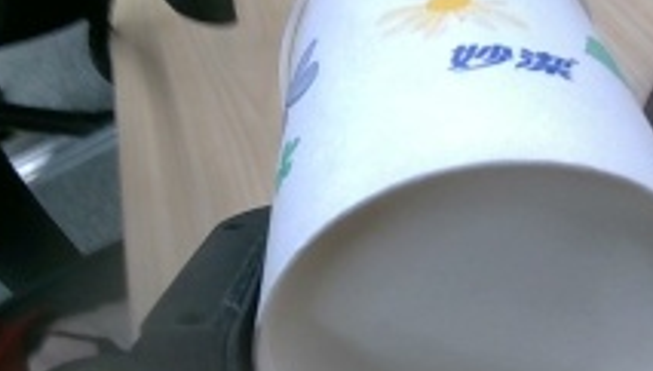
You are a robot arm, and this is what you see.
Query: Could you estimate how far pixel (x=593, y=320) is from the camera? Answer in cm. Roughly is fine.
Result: 6 cm
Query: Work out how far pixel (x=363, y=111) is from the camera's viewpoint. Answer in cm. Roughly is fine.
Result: 6 cm
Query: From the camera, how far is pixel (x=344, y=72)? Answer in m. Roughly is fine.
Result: 0.07 m
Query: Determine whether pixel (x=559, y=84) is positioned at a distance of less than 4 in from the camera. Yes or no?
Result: yes
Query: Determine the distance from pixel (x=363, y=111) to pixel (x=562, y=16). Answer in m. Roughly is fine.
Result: 0.03 m
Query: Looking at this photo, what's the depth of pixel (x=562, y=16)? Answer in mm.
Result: 77 mm
